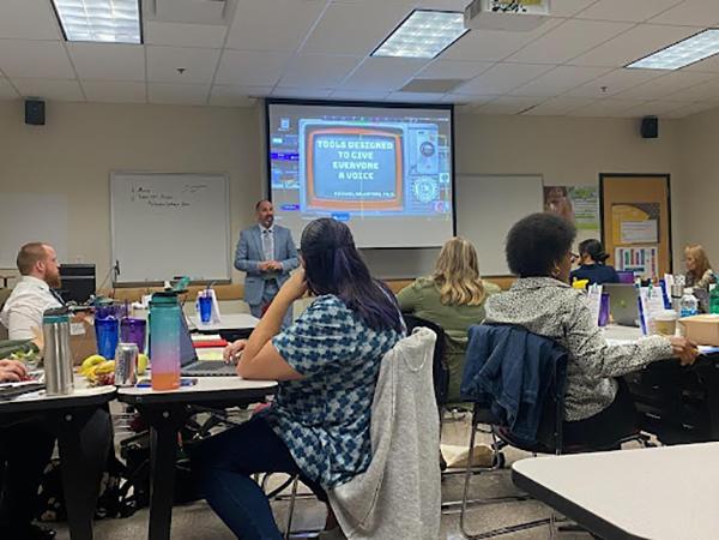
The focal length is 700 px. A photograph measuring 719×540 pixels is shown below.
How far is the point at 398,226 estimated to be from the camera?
6559 millimetres

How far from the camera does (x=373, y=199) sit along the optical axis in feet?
21.3

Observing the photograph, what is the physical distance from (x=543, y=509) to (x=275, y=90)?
4.24 meters

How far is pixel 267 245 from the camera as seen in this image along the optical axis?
229 inches

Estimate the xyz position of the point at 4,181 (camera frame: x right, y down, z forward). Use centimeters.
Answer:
(-307, -76, 603)

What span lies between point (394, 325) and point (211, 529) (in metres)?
1.36

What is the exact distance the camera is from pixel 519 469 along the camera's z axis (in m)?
0.98

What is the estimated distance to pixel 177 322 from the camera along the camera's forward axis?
1951mm

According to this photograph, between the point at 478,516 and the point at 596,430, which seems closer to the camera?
the point at 596,430

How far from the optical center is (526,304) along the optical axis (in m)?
2.37

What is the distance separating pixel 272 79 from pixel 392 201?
1.61m

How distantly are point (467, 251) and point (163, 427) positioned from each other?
1.88 meters

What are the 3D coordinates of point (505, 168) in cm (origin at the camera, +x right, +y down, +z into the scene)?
(150, -104, 720)

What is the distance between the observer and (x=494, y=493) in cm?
312

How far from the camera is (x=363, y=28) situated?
14.8 ft

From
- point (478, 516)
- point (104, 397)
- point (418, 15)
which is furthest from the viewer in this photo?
point (418, 15)

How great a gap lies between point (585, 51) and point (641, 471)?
473cm

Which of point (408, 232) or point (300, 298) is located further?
point (408, 232)

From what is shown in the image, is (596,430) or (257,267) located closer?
(596,430)

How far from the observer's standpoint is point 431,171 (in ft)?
21.5

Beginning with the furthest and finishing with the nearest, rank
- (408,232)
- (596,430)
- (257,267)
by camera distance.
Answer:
(408,232) > (257,267) > (596,430)

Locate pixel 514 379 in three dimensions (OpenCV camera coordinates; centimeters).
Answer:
(51, 36, 230)

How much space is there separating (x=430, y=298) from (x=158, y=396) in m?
1.73
